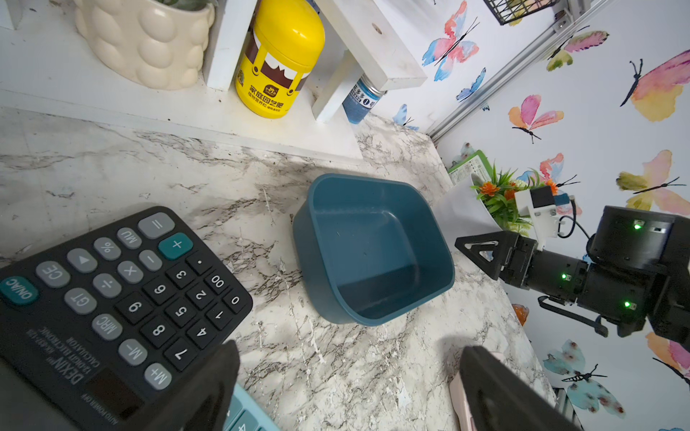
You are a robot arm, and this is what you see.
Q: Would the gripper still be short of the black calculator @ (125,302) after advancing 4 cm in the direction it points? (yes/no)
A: Yes.
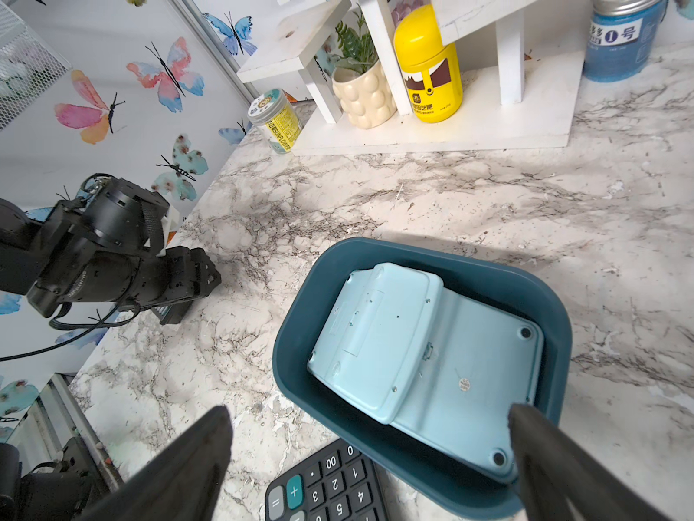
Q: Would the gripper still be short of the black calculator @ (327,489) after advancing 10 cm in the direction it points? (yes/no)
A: No.
